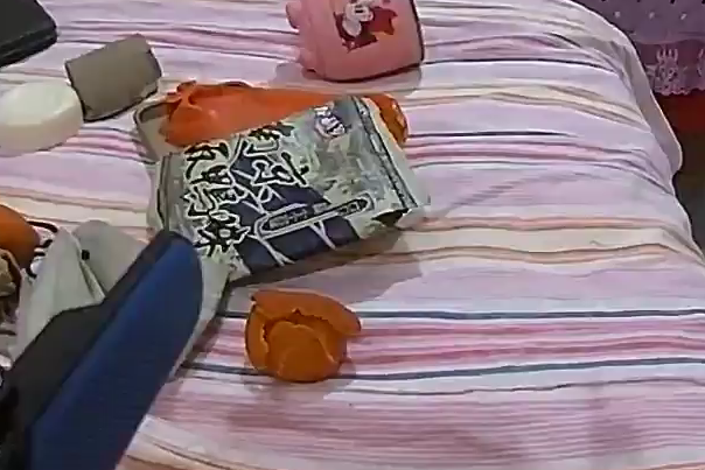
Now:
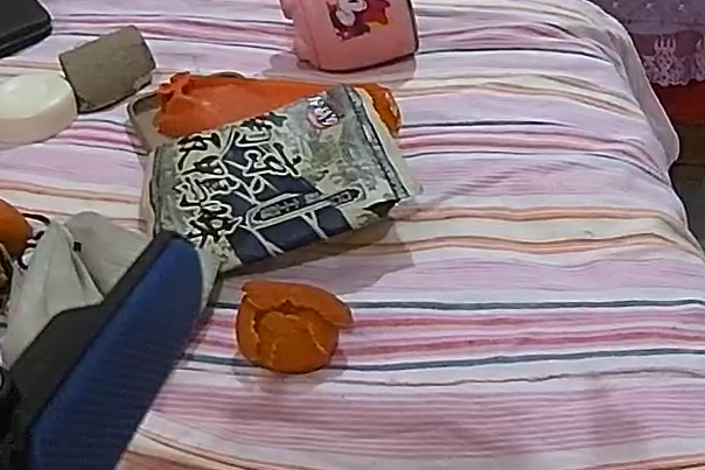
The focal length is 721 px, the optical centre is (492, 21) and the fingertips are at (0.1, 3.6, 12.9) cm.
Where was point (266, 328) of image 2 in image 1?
[276, 337]
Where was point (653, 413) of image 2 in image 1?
[659, 421]
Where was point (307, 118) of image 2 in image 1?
[315, 128]
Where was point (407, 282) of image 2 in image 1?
[416, 292]
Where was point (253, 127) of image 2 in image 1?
[261, 137]
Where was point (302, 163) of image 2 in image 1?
[310, 173]
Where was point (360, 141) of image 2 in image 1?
[367, 151]
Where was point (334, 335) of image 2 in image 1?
[343, 344]
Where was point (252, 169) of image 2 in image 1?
[260, 179]
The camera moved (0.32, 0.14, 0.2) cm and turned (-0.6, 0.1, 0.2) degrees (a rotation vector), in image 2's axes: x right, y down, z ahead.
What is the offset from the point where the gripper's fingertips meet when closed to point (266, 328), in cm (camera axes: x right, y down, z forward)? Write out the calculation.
Same point in image 1: (276, 337)
Lens distortion: too large to triangulate
Estimated depth ≈ 22.1 cm
Right of the camera ≈ -7.7 cm
Down from the camera ≈ 10.5 cm
From the fingertips = (right, down, depth) - fingertips = (-7.7, 10.5, 22.1) - (0.1, 3.6, 12.9) = (-7.8, 6.9, 9.2) cm
If I closed now, would that point be between the fingertips? no
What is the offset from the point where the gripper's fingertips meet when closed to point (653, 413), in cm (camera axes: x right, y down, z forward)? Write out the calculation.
Same point in image 1: (659, 421)
Lens distortion: too large to triangulate
Estimated depth ≈ 21.6 cm
Right of the camera ≈ 5.5 cm
Down from the camera ≈ 13.4 cm
From the fingertips = (right, down, depth) - fingertips = (5.5, 13.4, 21.6) - (0.1, 3.6, 12.9) = (5.4, 9.8, 8.7) cm
If I closed now, would that point be between the fingertips? no
